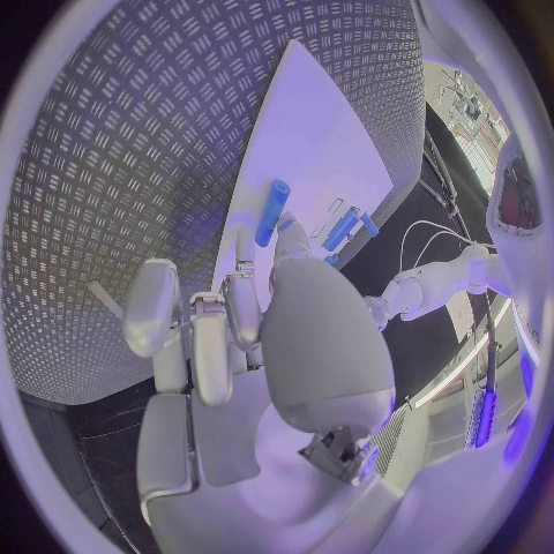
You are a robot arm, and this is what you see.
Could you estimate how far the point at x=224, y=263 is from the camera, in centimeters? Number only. 15.1
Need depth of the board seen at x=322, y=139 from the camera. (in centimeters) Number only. 10.0
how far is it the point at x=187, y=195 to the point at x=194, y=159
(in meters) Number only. 0.020
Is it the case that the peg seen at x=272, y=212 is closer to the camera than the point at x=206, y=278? Yes.
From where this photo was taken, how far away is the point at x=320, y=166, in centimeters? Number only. 12.3
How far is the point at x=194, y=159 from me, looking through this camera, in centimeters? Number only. 7.2
